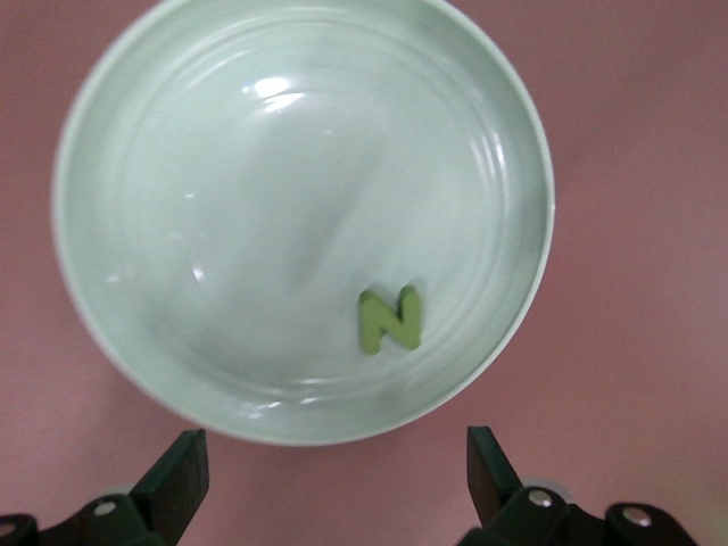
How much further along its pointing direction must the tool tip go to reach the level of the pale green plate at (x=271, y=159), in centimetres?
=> 3.1 cm
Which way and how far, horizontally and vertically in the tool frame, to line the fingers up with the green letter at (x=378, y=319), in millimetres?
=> right by 17 mm, up by 33 mm
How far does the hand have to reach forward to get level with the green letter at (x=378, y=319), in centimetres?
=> 5.2 cm
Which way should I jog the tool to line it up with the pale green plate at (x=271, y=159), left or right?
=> left
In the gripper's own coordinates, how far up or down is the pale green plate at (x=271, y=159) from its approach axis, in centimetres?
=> up by 10.5 cm
